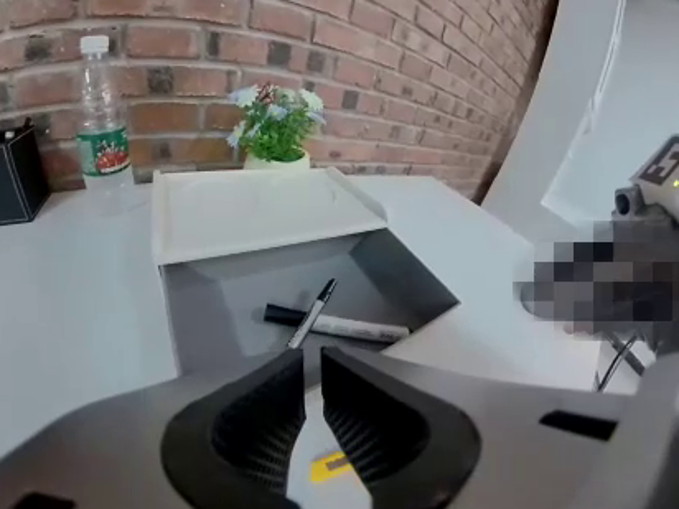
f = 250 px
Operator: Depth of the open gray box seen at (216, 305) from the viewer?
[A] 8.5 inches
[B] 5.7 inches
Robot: A
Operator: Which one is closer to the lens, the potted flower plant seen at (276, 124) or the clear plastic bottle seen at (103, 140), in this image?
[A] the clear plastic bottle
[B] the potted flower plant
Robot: A
